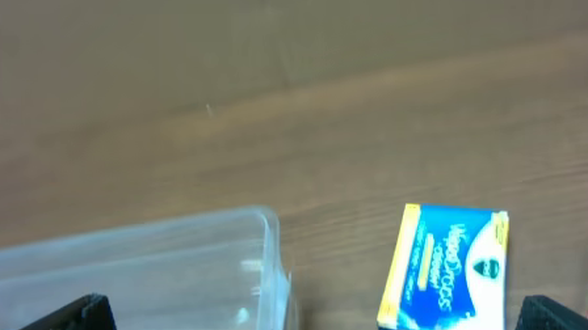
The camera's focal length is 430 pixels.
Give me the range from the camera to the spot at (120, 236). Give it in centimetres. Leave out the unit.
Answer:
33.3
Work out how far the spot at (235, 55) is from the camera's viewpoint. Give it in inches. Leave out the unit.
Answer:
24.0
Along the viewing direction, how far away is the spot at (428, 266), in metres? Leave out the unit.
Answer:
0.309
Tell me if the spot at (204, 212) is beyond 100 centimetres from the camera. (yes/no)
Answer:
No.
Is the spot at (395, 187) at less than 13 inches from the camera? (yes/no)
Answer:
No.
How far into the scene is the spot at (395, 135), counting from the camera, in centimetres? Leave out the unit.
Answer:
47.9
